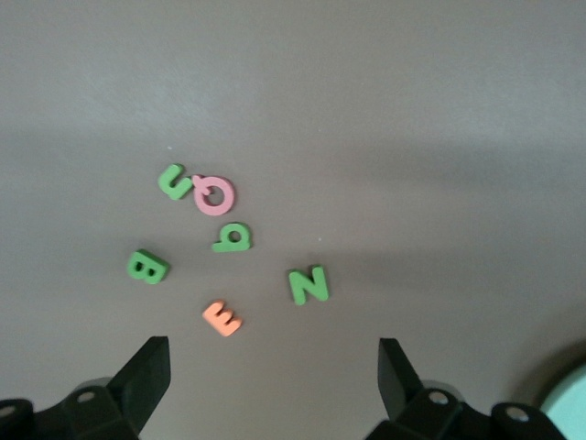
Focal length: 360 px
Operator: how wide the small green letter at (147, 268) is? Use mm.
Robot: 33 mm
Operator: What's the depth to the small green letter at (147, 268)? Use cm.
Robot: 31.1 cm
